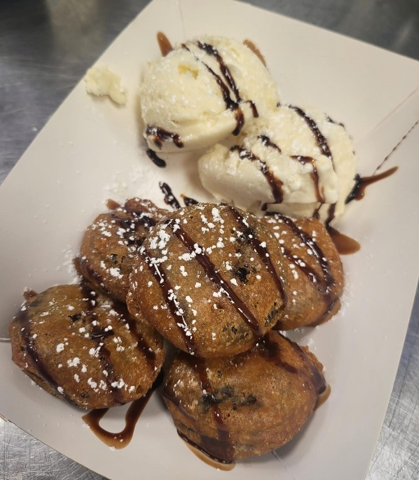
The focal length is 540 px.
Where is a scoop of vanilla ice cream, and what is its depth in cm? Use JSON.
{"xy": [285, 166], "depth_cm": 23.0}
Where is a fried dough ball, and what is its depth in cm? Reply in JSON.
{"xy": [243, 397], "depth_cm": 19.2}
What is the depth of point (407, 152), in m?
0.245
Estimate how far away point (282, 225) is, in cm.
22.8
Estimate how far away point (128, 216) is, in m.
0.227
